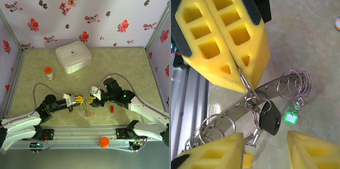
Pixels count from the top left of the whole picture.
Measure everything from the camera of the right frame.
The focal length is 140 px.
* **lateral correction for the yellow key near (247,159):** left
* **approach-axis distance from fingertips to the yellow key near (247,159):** 8.2 cm
